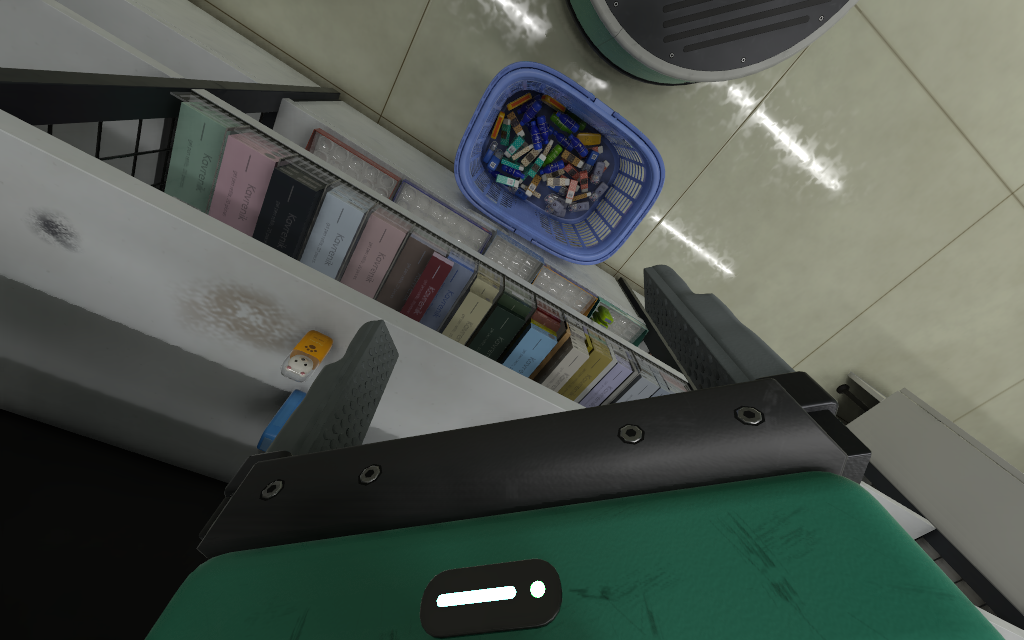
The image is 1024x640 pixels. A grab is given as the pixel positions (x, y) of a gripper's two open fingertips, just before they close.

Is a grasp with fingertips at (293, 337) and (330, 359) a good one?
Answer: Yes

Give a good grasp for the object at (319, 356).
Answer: [[296, 331], [326, 368]]

